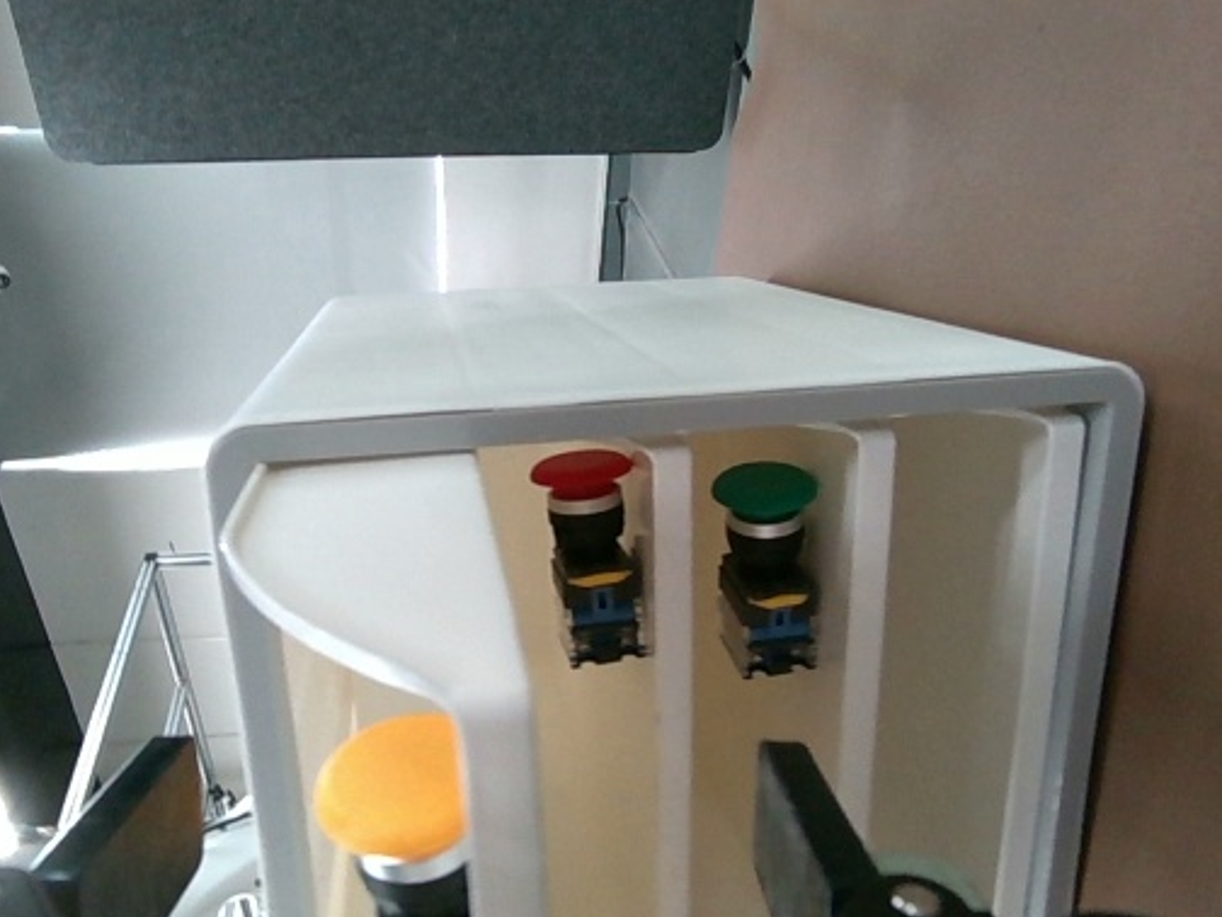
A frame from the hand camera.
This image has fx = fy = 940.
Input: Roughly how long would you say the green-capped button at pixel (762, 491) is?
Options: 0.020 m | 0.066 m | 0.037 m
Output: 0.037 m
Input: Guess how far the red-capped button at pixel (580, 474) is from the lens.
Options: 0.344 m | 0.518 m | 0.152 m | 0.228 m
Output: 0.344 m
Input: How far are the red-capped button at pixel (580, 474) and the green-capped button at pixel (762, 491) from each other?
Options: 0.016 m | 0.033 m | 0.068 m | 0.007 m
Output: 0.068 m
